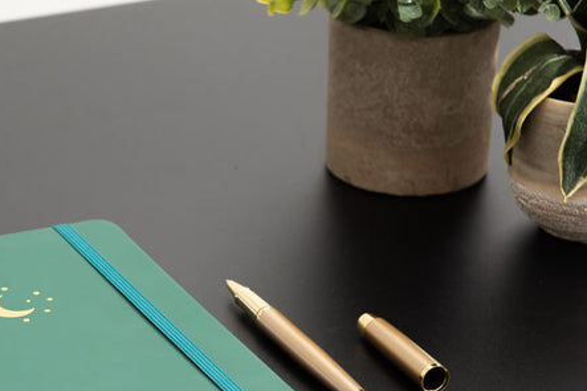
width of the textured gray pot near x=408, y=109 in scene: 0.08 m.
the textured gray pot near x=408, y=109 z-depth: 1.36 m.
